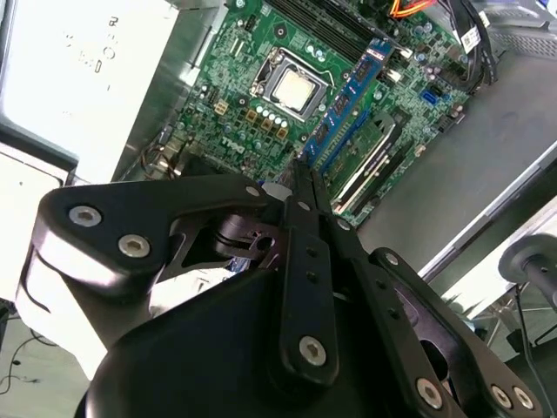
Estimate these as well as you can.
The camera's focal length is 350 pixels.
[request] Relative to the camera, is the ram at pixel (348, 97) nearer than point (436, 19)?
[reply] Yes.
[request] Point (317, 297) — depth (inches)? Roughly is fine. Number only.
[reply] 3
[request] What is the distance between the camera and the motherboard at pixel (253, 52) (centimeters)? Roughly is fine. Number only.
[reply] 33
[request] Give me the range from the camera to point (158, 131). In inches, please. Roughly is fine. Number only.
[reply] 14
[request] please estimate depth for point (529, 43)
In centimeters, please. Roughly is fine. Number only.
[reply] 28
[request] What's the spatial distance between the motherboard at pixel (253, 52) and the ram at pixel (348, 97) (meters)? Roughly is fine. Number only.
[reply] 0.19
